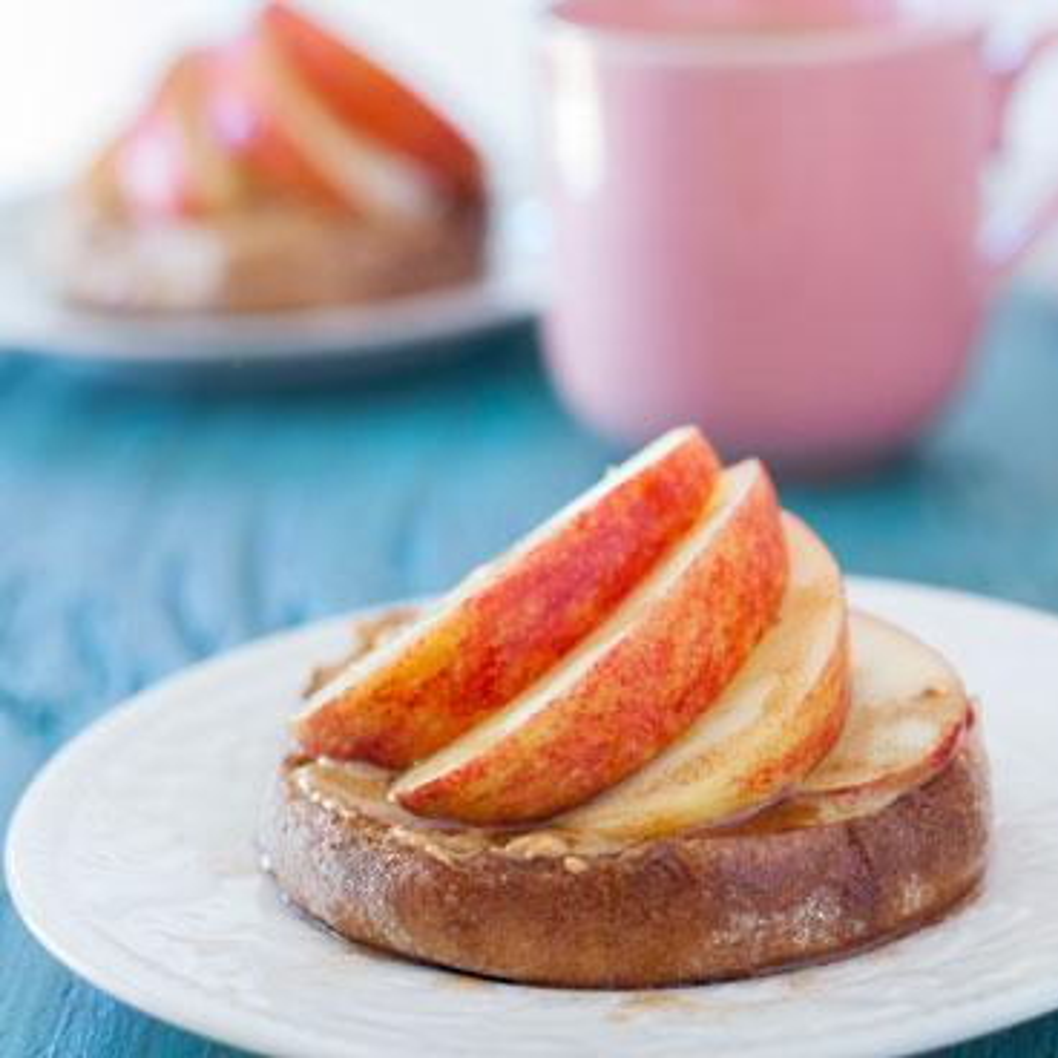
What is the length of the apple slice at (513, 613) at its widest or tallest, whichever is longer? Around 6.4 centimeters long.
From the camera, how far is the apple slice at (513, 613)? I'd say 54.9 centimeters.
